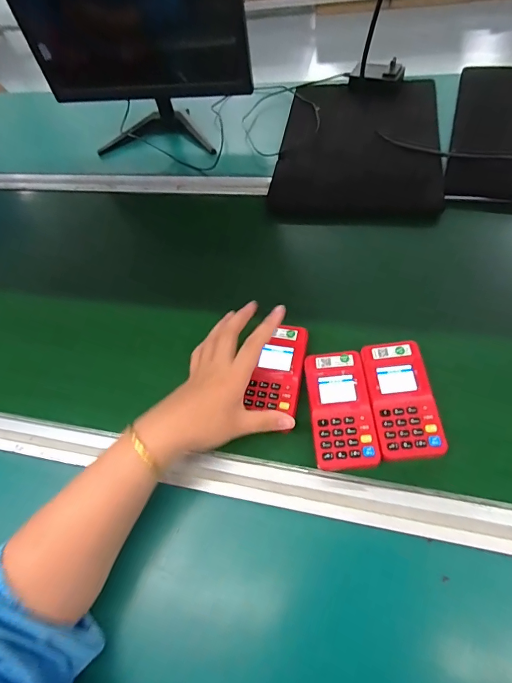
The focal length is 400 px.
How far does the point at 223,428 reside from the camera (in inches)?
14.64

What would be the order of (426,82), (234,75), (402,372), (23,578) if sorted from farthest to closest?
(426,82) → (234,75) → (402,372) → (23,578)

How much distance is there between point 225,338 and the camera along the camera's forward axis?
39.6 centimetres

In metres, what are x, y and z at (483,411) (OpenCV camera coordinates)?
(0.403, 0.124, 0.705)

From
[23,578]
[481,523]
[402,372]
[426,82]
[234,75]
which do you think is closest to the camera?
[23,578]

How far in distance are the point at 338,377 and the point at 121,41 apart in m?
1.308

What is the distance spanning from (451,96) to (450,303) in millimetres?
353

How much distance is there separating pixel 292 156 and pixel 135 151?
0.314 metres

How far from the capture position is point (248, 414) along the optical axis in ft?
1.235

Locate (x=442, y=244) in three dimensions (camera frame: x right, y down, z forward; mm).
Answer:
(333, -173, 710)

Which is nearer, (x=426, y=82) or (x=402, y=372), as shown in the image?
(x=402, y=372)

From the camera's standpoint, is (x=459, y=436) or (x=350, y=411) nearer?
(x=350, y=411)

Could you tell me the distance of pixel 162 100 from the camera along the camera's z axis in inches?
28.45

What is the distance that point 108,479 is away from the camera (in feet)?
1.111

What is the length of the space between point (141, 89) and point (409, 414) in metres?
0.703

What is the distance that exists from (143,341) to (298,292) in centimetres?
32.0

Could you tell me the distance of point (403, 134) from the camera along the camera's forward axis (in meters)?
0.621

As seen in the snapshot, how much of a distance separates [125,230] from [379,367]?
0.770m

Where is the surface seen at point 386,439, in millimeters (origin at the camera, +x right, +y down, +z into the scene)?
(127, 96, 387)

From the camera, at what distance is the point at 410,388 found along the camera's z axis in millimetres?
408

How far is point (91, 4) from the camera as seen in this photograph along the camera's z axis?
1.127 meters

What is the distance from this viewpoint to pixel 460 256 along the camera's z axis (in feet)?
2.336

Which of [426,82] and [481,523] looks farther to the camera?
[426,82]
